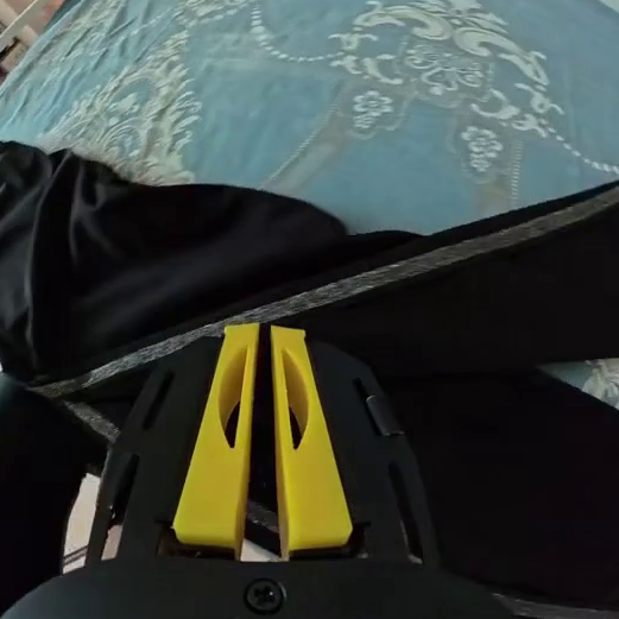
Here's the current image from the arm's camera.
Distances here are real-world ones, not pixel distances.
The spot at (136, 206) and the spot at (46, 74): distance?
Looks like 53.6 cm.
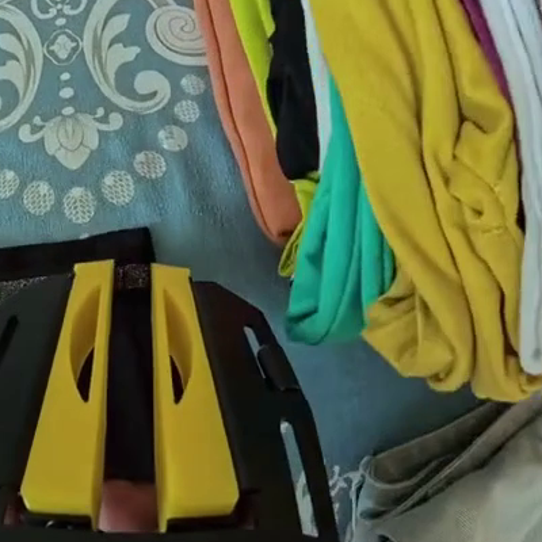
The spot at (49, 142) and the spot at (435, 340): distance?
Looks like 19.5 cm.
